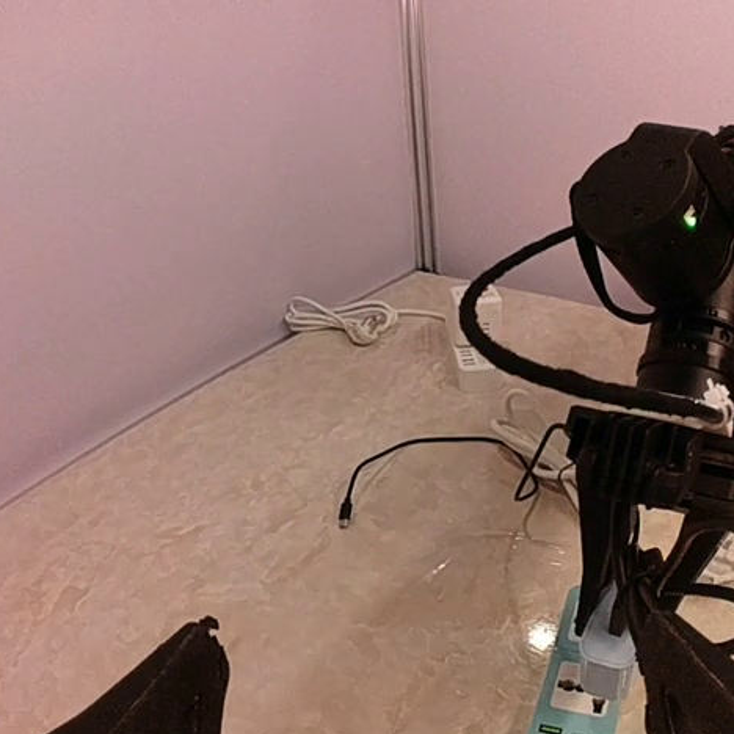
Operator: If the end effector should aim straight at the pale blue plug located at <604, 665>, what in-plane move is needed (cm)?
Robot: Right 7.7 cm / down 11.5 cm.
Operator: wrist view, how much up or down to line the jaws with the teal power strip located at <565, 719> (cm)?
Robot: Down 20.3 cm.
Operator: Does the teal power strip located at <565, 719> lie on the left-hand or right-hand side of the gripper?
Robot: Right.
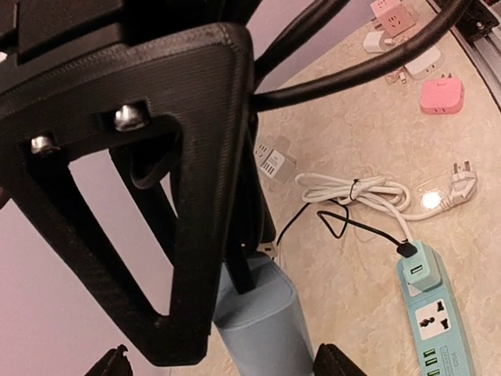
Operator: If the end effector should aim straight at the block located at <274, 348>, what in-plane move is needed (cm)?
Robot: Right 1.6 cm / up 0.9 cm.
